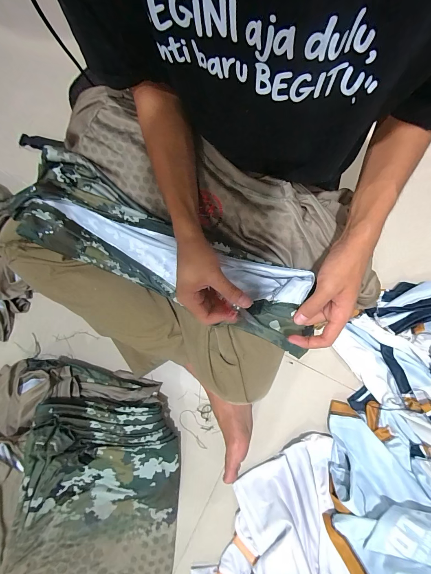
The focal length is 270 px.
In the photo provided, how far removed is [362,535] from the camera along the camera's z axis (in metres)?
0.44

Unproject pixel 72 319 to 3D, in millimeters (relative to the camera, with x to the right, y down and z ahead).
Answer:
(-322, 74, 618)

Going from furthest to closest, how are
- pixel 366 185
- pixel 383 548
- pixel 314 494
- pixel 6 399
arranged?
pixel 6 399 > pixel 314 494 > pixel 383 548 > pixel 366 185

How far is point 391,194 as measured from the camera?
12.63 inches

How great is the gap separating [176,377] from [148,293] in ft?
0.64

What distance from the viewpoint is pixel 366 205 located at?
1.079 ft

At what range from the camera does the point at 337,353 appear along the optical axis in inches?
22.62

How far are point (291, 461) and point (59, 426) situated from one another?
430mm

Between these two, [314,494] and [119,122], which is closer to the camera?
[119,122]

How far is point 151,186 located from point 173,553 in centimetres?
68.8

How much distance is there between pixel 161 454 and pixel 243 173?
52.9 cm

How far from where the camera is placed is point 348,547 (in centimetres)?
44.2

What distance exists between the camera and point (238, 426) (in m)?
0.49

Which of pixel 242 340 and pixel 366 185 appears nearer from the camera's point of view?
pixel 366 185

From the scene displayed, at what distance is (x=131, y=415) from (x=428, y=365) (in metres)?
0.54

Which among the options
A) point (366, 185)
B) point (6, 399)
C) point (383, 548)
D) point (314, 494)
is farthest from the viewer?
point (6, 399)

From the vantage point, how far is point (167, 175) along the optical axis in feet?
1.26

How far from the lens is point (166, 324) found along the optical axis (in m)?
0.51

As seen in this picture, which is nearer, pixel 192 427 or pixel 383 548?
pixel 383 548

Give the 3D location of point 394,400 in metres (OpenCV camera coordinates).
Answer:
(0.339, 0.215, 0.521)

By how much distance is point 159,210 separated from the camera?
45.3 cm

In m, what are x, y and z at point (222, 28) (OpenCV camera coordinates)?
(0.006, -0.222, 0.236)

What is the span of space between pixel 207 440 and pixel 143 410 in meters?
0.16
